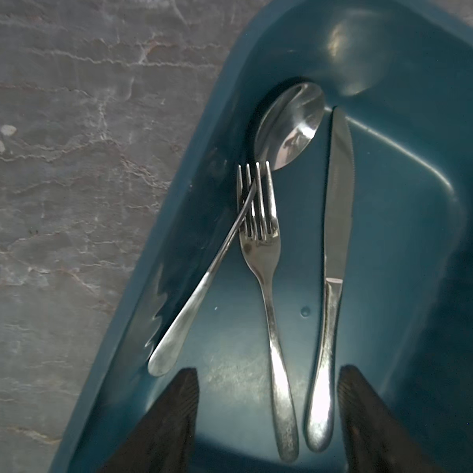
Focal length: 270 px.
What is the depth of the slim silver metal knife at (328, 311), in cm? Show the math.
True size ≈ 19.1 cm
Opposite edges: (316, 451), (347, 116)
Size in pixels = √((347 − 316)² + (451 − 116)²) = 336 px
Distance = focal length × true size ÷ size in pixels = 270 × 19.1 ÷ 336 = 15.3 cm
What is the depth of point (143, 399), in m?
0.148
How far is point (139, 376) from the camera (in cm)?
14.0
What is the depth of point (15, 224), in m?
0.144
